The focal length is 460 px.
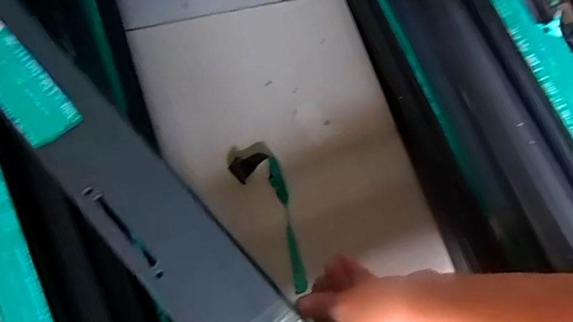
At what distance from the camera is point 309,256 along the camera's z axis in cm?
84.9

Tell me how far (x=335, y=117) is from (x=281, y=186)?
17.7cm

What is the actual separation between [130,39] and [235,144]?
0.321m

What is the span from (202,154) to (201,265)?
0.544 m

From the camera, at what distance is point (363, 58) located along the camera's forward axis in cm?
92.4

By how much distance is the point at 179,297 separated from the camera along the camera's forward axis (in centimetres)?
33.6

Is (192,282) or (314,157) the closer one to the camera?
(192,282)

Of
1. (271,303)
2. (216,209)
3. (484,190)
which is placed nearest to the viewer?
(271,303)

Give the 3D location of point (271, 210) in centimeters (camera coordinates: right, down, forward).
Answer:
(-2.8, 9.3, 86.3)

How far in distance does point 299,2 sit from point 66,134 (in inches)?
27.98

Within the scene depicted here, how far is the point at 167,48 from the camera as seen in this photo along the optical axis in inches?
37.07

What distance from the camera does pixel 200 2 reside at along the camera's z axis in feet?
3.160

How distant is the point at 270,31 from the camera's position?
95.1 cm

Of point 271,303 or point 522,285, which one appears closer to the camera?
point 522,285

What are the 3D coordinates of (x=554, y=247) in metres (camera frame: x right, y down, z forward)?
(0.332, 0.107, 0.567)

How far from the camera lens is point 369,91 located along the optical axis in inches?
36.06

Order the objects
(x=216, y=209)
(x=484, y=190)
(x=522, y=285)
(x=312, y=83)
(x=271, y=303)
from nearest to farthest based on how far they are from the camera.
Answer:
(x=522, y=285) < (x=271, y=303) < (x=484, y=190) < (x=216, y=209) < (x=312, y=83)

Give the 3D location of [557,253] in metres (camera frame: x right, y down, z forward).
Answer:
(0.333, 0.114, 0.562)

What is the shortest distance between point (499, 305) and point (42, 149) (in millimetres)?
337

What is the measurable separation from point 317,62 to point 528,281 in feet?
2.361

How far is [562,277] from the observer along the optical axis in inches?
10.35

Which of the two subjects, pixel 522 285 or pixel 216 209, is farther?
pixel 216 209

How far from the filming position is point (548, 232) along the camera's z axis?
1.890 feet
